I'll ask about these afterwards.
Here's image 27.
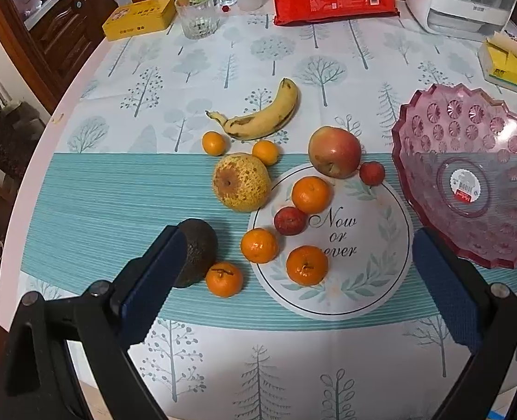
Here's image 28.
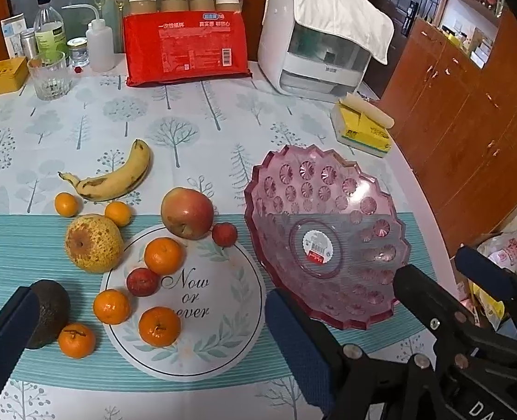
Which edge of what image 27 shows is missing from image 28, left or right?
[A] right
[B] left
[B] left
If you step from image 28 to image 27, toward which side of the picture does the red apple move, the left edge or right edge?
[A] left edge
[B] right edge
[B] right edge
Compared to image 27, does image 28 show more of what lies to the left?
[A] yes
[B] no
[B] no
